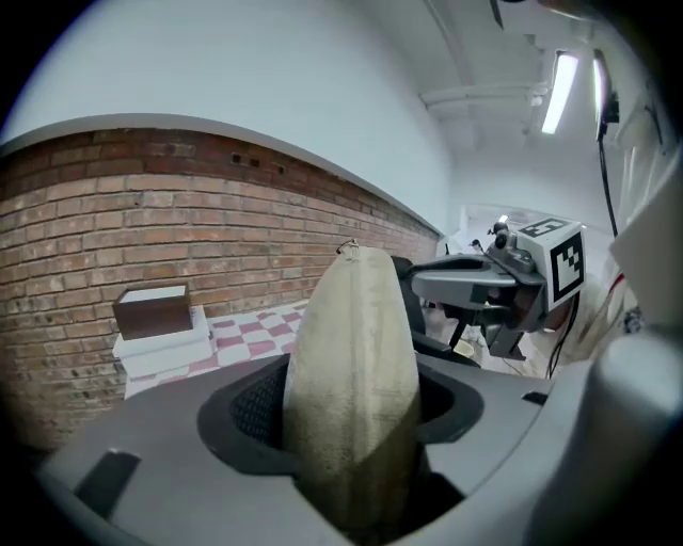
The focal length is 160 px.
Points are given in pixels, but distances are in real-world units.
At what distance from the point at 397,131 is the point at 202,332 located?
5.124 ft

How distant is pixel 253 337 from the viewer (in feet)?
1.603

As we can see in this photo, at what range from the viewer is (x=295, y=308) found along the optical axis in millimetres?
738

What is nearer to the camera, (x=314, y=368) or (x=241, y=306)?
(x=314, y=368)

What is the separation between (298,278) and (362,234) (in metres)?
0.555

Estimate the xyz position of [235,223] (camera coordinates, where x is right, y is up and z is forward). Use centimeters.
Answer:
(-40.2, 20.4, 53.2)

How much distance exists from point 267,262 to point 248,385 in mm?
677

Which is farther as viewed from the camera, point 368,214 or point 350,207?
point 368,214

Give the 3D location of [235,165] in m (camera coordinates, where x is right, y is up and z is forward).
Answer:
(-0.395, 0.416, 0.466)

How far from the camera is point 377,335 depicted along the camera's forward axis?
3.27 inches

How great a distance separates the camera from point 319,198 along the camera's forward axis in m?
0.778

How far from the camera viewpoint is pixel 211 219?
46.6 centimetres

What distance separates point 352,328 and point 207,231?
0.642 meters

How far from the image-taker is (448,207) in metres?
2.322

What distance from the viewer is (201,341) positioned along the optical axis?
337 mm

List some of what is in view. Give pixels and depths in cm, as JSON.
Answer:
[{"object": "case", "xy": [352, 353], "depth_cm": 7.9}]

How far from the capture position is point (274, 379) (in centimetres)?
8.0

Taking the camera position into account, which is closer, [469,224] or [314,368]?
[314,368]
